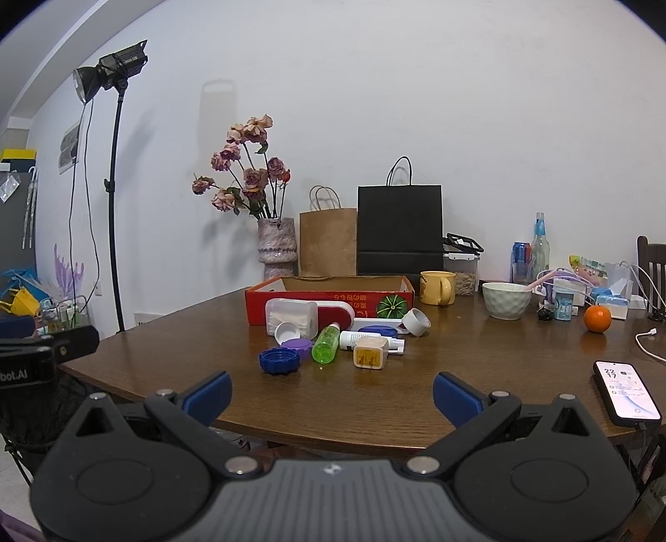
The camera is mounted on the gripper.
- Measure how far the cream plug near column 369, row 352 and the red box near column 329, row 294 are from each other. (in centimeters) Round it. Return JSON.
- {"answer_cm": 20}
- camera-to-point at column 188, row 68 minus camera-to-green bottle near column 326, row 344 in centimeters? Round it. Return JSON.
- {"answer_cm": 63}
- What's the depth to the blue cap near column 280, row 361 in centimeters? Round it. Return JSON.
- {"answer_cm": 39}
- Looking at this photo, what's the depth of the point at column 149, row 121 in centimeters? Round it. Return JSON.
- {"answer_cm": 116}
- does the camera sit more than 100 centimeters from the purple lid near column 296, row 344
Return JSON.
- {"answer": false}
